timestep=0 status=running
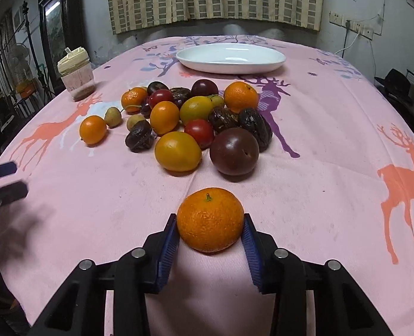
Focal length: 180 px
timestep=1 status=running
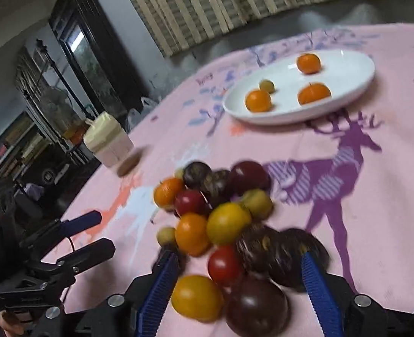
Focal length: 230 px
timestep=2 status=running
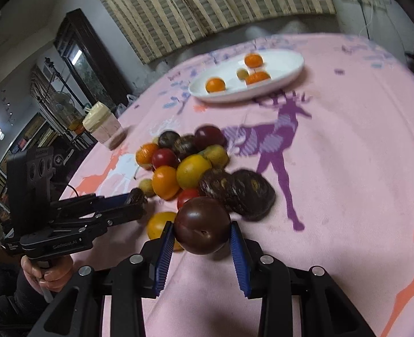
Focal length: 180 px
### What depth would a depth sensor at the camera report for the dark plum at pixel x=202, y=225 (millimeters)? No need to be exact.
approx. 104 mm

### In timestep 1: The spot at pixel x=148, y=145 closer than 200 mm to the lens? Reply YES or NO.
NO

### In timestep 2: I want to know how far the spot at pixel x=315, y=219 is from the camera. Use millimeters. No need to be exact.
approx. 117 mm

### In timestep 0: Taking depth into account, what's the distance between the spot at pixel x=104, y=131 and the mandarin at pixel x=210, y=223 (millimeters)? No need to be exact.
approx. 191 mm

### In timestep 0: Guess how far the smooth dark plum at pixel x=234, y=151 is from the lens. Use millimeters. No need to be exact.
approx. 140 mm

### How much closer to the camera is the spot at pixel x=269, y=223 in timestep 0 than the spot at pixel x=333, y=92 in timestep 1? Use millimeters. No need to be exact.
169 mm

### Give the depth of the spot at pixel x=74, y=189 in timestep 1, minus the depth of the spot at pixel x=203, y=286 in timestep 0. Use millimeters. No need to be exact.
2990 mm

